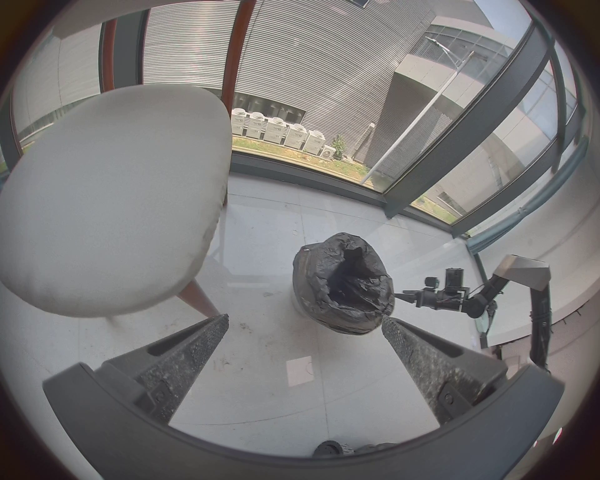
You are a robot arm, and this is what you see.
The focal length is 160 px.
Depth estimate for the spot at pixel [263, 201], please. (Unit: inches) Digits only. 26.3
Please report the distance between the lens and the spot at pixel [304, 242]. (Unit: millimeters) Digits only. 659
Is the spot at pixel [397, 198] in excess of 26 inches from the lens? Yes.
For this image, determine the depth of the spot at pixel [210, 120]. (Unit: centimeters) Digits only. 15.3
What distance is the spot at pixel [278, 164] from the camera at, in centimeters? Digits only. 74.2
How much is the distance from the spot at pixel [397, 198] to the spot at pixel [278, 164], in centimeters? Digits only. 76.5
